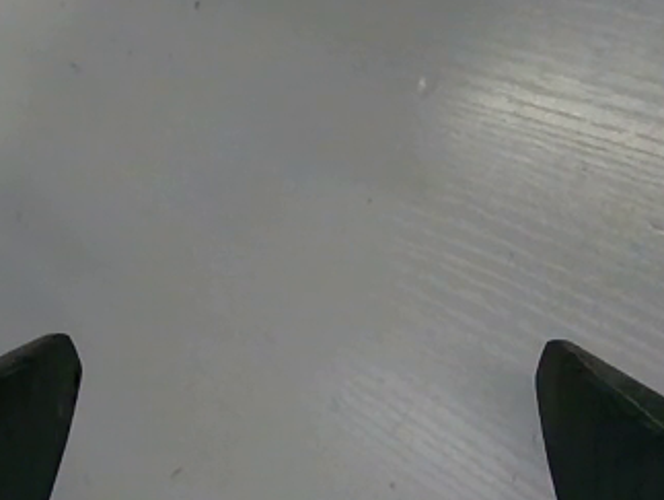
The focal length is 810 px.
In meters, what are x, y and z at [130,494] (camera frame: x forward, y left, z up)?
(0.328, 0.082, -0.100)

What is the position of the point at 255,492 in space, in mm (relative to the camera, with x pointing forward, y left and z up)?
(287, 27, -86)

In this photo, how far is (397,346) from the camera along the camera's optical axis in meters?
0.25

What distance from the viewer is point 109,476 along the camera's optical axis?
1.103ft

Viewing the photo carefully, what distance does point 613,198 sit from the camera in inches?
8.30

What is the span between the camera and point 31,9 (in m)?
0.37

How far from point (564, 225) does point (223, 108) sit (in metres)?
0.14

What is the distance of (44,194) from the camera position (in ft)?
1.20

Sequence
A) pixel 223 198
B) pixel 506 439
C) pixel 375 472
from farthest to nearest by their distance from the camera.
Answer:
pixel 223 198, pixel 375 472, pixel 506 439

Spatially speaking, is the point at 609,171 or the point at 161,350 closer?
the point at 609,171

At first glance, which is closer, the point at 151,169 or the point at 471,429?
the point at 471,429

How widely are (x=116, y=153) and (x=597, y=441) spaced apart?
262 mm

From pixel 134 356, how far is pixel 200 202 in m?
0.07

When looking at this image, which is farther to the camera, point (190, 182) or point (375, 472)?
point (190, 182)

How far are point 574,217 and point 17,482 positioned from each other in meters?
0.15

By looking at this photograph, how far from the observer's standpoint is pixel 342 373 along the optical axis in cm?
26.4

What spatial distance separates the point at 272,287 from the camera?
0.925 feet

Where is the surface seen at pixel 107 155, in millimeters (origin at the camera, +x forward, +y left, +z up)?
(337, 94, 40)

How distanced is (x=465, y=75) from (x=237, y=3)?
0.328ft

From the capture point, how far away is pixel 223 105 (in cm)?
29.7

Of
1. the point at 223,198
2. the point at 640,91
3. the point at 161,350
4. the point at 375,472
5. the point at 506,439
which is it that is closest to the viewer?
the point at 640,91

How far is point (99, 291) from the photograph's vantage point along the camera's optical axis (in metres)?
0.34

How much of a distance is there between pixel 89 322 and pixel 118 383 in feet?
0.10
